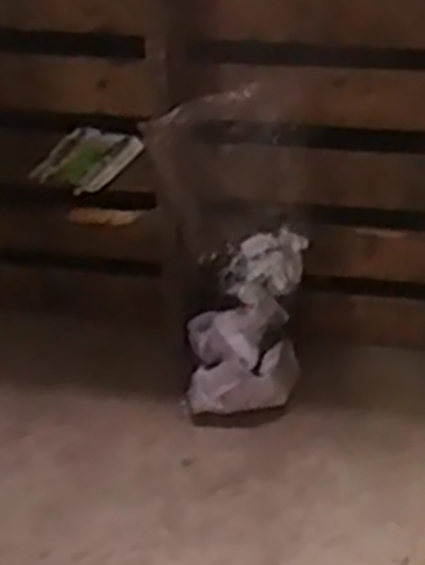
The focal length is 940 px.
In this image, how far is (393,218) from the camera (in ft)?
5.006

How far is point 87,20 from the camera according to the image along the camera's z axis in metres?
1.478

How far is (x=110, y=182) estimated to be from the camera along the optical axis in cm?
158.4

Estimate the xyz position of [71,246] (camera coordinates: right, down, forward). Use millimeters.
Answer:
(-236, -58, 1624)

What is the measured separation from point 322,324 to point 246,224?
225 mm

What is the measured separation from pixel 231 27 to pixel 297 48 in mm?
101

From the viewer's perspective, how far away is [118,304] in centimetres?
158.4

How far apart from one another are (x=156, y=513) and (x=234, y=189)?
50.6cm

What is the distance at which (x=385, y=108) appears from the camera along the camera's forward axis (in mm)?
1422

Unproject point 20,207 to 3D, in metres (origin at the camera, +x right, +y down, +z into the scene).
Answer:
(-0.319, -0.122, 1.622)

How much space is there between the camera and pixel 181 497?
1.427 m

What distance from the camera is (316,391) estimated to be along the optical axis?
1.499 m

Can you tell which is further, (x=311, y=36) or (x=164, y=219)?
(x=164, y=219)

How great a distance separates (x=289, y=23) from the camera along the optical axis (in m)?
1.385

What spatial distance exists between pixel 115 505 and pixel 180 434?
6.10 inches

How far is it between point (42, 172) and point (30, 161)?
2.7 centimetres

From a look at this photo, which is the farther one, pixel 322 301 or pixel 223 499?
pixel 322 301

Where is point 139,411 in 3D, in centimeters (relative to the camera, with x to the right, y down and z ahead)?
(-11.7, 21.1, 152.2)

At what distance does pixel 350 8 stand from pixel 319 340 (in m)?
0.520

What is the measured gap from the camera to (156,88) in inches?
57.13
